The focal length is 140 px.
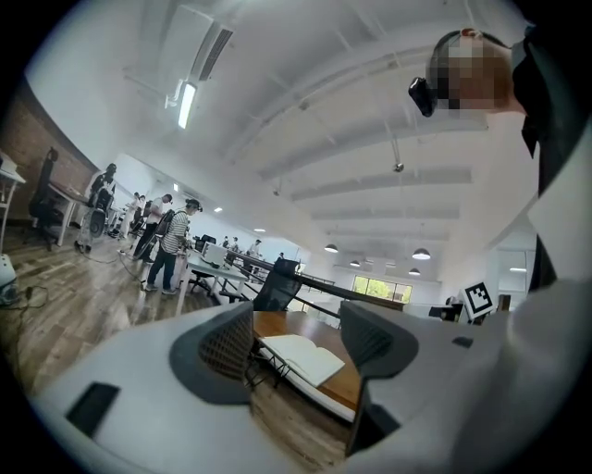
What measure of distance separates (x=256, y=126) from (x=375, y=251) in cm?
638.4

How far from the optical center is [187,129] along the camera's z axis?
97.56 inches

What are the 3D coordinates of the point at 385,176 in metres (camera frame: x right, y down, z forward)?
(2.213, -1.470, 2.959)

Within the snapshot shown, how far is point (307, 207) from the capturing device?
18.254 ft

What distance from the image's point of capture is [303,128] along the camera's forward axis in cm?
235.9

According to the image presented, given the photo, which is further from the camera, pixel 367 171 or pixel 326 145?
pixel 367 171

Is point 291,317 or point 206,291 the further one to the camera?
point 206,291

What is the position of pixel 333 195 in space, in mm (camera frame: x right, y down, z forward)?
(1229, -1299, 4353)

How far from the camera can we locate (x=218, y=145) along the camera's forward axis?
3084 millimetres

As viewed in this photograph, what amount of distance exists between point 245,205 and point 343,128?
339.7cm

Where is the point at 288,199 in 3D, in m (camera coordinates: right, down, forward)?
(-0.278, -1.386, 5.219)

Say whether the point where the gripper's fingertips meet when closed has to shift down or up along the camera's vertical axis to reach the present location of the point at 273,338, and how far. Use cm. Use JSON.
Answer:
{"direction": "down", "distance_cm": 38.8}

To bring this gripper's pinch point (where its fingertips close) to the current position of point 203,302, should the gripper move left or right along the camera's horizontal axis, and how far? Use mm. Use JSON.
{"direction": "left", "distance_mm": 1582}

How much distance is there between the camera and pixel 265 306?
1220 millimetres

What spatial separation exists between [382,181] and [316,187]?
195.2 centimetres

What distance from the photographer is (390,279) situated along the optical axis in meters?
5.16

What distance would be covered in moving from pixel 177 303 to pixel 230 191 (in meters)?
3.26

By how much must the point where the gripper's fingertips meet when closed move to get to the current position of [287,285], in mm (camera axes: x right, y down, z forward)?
(-83, 401, 1127)

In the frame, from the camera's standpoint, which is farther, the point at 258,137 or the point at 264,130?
the point at 258,137

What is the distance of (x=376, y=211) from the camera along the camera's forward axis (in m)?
4.33

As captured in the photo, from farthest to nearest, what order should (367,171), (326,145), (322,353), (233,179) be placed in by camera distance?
(233,179), (367,171), (326,145), (322,353)

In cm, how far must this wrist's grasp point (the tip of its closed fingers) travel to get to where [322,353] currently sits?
57.6

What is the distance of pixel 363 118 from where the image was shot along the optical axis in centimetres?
183.9

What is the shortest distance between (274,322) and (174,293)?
2.24 meters

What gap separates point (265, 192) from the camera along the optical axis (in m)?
4.63

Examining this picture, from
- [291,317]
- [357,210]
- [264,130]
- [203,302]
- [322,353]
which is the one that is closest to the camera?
[322,353]

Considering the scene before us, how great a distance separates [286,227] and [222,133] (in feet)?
12.01
